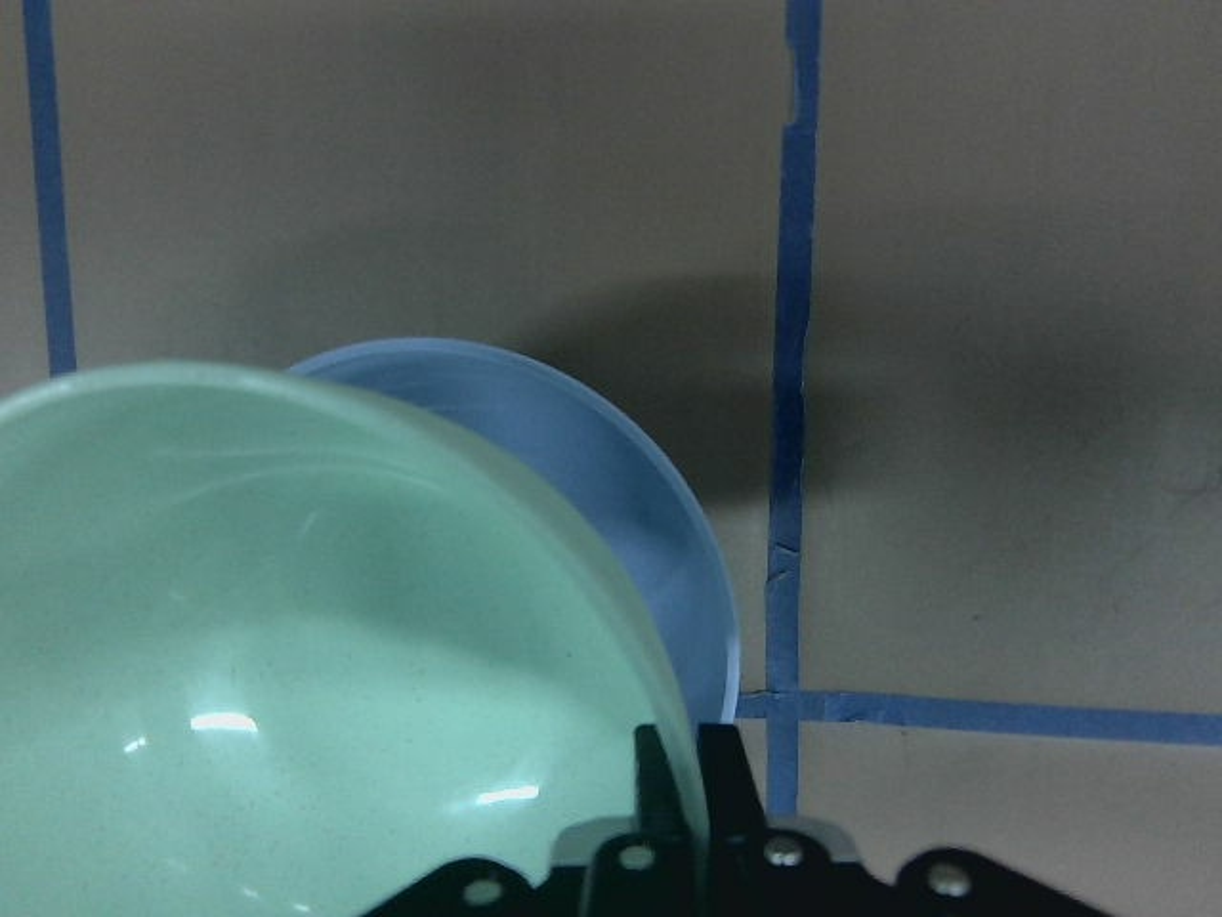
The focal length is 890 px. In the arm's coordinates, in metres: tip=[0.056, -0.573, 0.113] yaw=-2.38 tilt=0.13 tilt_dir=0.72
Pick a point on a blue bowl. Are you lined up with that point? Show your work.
Blue bowl: at (613, 518)
Spot straight below the gripper: (700, 653)
Offset right in the image ≈ -0.026 m
Offset up in the image ≈ 0.030 m
Image right, in the arm's axes = (cos(yaw), sin(yaw)) = (cos(-2.38), sin(-2.38)) = (-0.724, -0.690)
Image up, in the arm's axes = (-sin(yaw), cos(yaw)) = (0.690, -0.724)
Move = offset right × image right + offset up × image up = -0.026 × (-0.724, -0.690) + 0.030 × (0.690, -0.724) = (0.040, -0.004) m
Target = tip + move = (0.056, -0.573) + (0.040, -0.004) = (0.096, -0.577) m
Length of the move = √(0.040² + (-0.004)²) = 0.040 m
Lined up (within 0.02 m)? 0.040 ≥ 0.02, so no
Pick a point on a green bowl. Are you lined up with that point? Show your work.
Green bowl: at (285, 652)
Spot straight below the gripper: (700, 653)
Offset right in the image ≈ -0.087 m
Offset up in the image ≈ 0.015 m
Image right, in the arm's axes = (cos(yaw), sin(yaw)) = (cos(-2.38), sin(-2.38)) = (-0.724, -0.690)
Image up, in the arm's axes = (-sin(yaw), cos(yaw)) = (0.690, -0.724)
Move = offset right × image right + offset up × image up = -0.087 × (-0.724, -0.690) + 0.015 × (0.690, -0.724) = (0.073, 0.049) m
Target = tip + move = (0.056, -0.573) + (0.073, 0.049) = (0.129, -0.524) m
Length of the move = √(0.073² + 0.049²) = 0.088 m
Lined up (within 0.02 m)? 0.088 ≥ 0.02, so no
